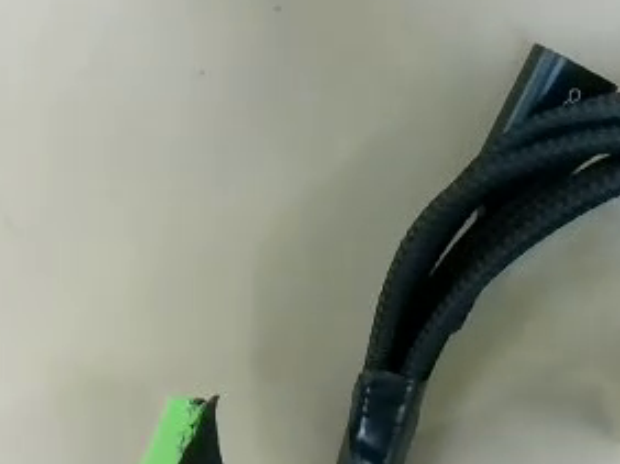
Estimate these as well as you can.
1. Is there a dark tape wrap in this image?
Yes.
2. From the camera, how far is the spot at pixel (x=528, y=42)?
14.3 cm.
3. The spot at pixel (x=355, y=133) is how far from the camera?
15.4 cm.
